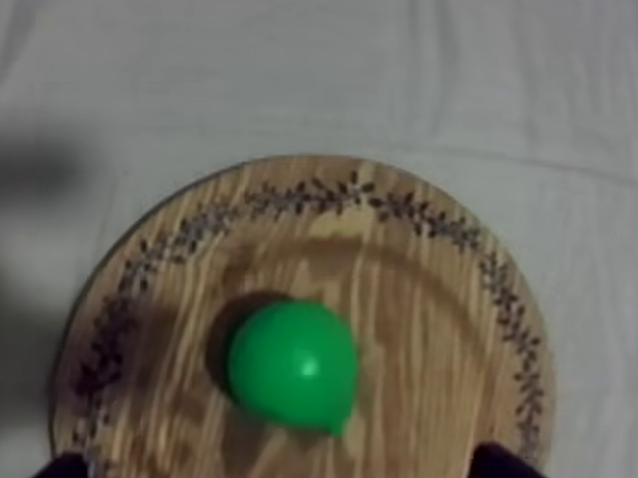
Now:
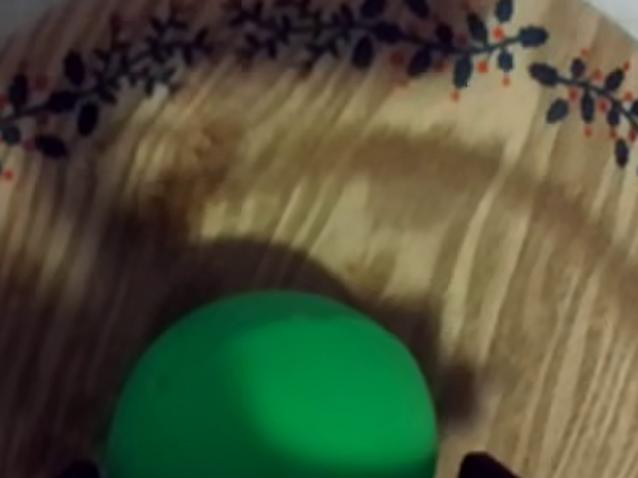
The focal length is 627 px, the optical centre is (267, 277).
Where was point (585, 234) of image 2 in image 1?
[408, 267]
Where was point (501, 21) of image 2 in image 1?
[353, 184]
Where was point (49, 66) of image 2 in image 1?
[173, 226]
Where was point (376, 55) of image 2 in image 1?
[304, 208]
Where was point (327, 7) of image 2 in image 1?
[282, 190]
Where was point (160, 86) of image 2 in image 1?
[220, 231]
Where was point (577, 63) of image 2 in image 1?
[389, 194]
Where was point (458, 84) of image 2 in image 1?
[338, 214]
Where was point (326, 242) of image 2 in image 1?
[294, 288]
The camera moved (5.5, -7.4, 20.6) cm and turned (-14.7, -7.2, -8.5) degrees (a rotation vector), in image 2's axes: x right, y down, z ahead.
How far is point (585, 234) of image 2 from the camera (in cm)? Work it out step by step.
In image 1: (408, 267)
Lens distortion: too large to triangulate
Depth by eye ≈ 16.1 cm
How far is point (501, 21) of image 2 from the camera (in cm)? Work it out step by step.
In image 1: (353, 184)
Lens distortion: too large to triangulate
Depth by eye ≈ 14.5 cm
